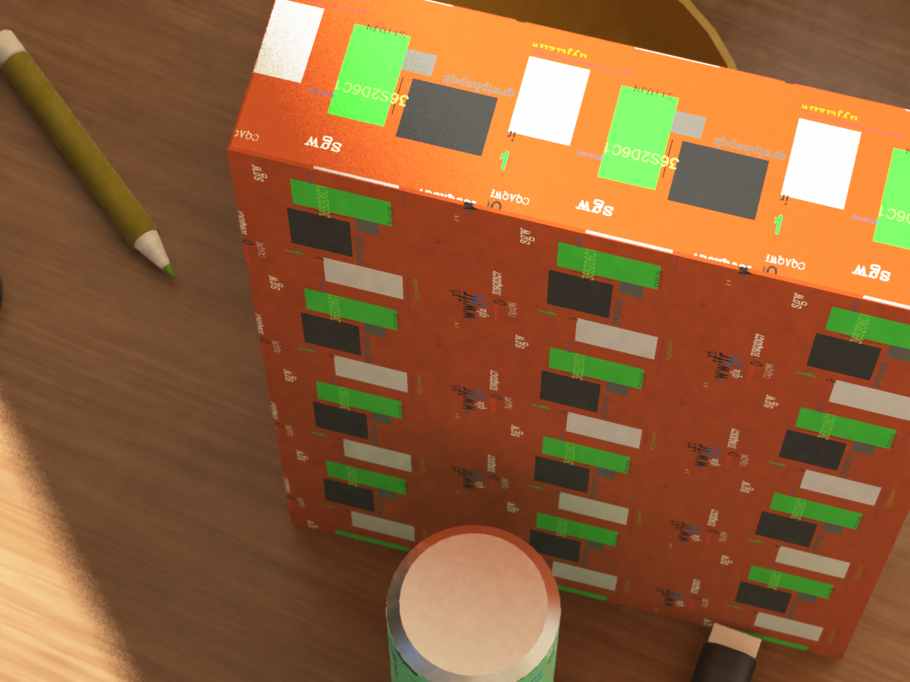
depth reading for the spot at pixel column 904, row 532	1.009 m
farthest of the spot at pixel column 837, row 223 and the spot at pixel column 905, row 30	The spot at pixel column 905, row 30
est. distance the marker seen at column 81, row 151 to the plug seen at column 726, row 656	0.303 m
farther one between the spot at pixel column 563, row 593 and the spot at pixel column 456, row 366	The spot at pixel column 563, row 593
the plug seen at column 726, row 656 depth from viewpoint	0.979 m
